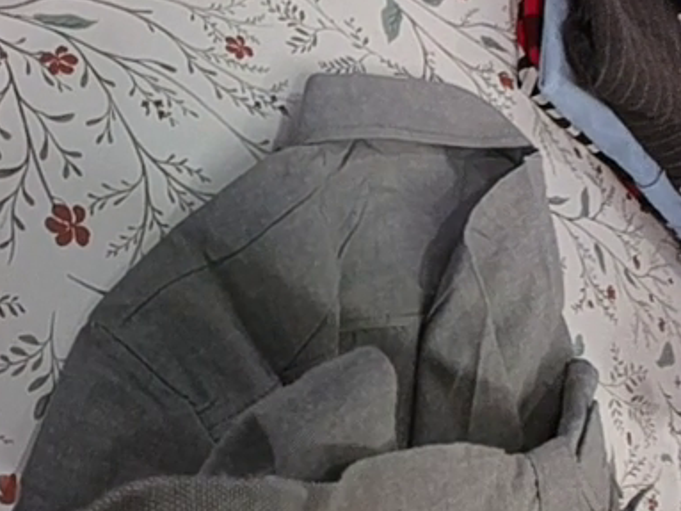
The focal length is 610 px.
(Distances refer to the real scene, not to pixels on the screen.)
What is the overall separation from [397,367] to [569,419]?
0.352 ft

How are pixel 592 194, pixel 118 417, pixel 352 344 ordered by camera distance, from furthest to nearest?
pixel 592 194 > pixel 352 344 > pixel 118 417

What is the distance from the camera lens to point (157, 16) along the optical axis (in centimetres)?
26.6

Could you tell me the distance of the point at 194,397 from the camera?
218 mm

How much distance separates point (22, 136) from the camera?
217mm

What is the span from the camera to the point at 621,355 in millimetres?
397

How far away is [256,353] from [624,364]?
0.288 meters

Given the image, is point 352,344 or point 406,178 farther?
point 406,178

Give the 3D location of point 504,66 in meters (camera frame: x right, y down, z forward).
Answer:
(0.118, -0.131, 0.404)

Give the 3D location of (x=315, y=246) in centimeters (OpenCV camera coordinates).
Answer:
(-1.0, -0.4, 25.1)

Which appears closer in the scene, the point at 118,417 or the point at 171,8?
the point at 118,417

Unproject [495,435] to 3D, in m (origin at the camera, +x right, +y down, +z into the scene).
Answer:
(0.078, 0.088, 0.286)

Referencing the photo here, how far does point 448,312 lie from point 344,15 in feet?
0.585

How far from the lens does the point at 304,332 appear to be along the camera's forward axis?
0.243m

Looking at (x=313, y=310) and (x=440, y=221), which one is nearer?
(x=313, y=310)

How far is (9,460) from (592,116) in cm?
38.7

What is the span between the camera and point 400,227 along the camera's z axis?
0.969ft

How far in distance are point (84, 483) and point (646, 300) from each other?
0.411 m

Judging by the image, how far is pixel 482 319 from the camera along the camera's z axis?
0.933ft

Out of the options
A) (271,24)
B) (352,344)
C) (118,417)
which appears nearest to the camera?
(118,417)

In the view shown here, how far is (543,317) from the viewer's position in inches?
12.31

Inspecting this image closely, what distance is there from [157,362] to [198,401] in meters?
0.021

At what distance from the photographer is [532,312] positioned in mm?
307
